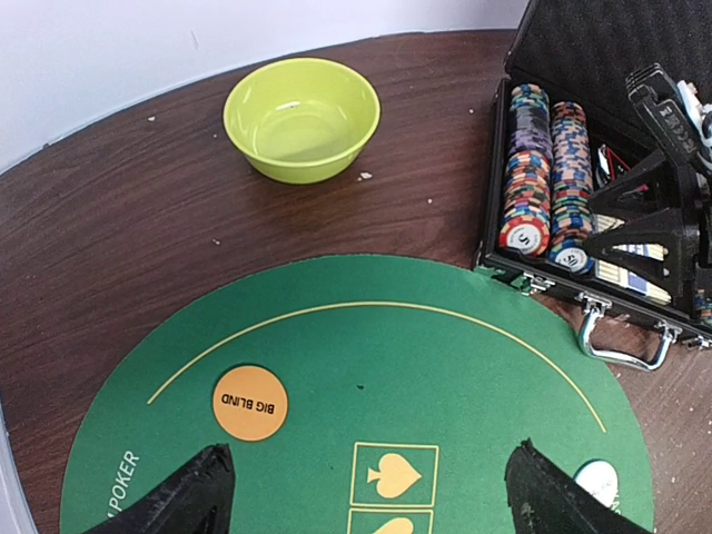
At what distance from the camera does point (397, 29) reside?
0.37m

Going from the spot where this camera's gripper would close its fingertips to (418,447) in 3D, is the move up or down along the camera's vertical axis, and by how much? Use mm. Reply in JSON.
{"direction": "down", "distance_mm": 59}

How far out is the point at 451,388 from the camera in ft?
0.80

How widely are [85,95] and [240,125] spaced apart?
0.20 m

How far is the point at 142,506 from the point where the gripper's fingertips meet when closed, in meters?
0.06

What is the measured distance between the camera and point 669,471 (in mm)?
235

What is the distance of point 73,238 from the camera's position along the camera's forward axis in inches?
9.70

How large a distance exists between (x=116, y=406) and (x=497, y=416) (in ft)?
0.88

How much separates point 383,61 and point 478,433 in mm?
354

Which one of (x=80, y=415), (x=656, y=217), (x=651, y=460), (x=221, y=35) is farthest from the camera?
(x=221, y=35)

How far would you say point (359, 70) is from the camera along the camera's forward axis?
0.34 metres

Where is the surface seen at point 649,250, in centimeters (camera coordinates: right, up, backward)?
(23.6, 2.3, -25.1)

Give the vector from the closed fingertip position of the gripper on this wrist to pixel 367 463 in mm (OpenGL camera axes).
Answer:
(0, -66, -127)

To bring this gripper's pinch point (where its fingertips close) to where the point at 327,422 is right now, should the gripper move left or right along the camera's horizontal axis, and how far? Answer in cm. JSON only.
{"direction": "left", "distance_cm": 2.6}

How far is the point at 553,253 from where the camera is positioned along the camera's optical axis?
25.7 cm

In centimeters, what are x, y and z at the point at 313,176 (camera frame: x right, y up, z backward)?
(-3.7, 7.1, -25.3)

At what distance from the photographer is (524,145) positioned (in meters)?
0.27

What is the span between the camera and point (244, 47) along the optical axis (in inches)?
12.58

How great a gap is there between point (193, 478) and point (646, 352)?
14.06 inches

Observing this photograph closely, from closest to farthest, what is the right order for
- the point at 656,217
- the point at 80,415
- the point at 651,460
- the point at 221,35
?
the point at 656,217 < the point at 80,415 < the point at 651,460 < the point at 221,35

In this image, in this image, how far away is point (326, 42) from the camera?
0.35 meters

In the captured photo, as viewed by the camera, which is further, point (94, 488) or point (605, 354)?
point (605, 354)

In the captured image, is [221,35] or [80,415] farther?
[221,35]

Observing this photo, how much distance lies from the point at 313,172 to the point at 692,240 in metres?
0.24

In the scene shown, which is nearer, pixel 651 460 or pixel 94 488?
pixel 94 488

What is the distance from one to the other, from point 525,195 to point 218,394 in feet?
0.84

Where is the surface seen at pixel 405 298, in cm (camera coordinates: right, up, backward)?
(2.7, -1.4, -26.0)
